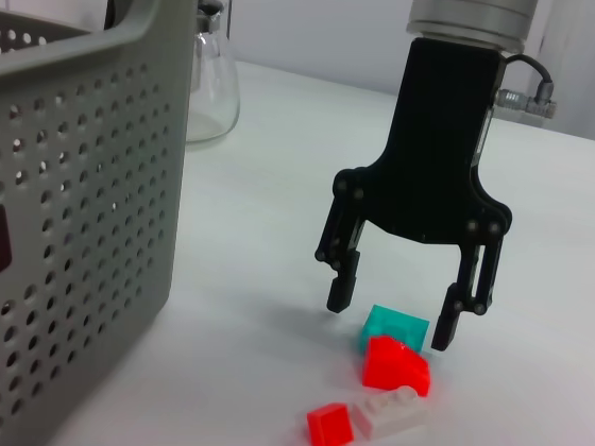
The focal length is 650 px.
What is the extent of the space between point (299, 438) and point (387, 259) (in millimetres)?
174

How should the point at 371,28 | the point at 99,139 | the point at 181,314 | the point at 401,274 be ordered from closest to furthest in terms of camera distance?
1. the point at 99,139
2. the point at 181,314
3. the point at 401,274
4. the point at 371,28

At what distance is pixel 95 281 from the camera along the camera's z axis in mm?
252

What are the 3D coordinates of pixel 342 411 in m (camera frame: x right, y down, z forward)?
(0.019, 0.081, 0.280)

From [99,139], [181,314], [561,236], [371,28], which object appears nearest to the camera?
[99,139]

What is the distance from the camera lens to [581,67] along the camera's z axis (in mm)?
776

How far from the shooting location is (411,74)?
0.965 feet

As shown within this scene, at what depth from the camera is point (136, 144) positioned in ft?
0.84

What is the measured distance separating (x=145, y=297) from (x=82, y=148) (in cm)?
10.2

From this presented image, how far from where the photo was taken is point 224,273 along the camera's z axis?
1.277 feet

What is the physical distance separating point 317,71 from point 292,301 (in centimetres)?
53.5

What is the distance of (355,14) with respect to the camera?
0.80 metres

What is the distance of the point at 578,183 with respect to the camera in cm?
60.6

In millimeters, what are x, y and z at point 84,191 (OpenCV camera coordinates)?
(-75, -11, 228)

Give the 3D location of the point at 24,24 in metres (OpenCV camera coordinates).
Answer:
(-0.146, -0.106, 0.347)

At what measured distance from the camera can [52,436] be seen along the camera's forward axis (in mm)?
263

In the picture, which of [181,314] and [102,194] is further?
[181,314]

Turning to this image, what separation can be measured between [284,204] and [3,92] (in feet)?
1.04

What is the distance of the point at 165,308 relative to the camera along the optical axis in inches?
13.80

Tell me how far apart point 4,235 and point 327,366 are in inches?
7.12

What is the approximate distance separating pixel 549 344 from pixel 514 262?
0.09 meters

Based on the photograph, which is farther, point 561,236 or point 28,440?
point 561,236

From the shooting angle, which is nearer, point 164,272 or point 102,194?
point 102,194
